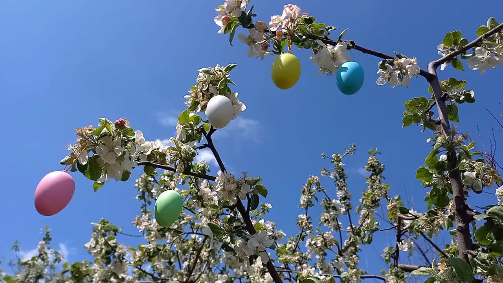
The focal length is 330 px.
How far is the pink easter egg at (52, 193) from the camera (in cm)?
45.9
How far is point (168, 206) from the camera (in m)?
0.50
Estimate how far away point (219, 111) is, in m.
0.51
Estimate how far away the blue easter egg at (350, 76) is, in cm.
54.1
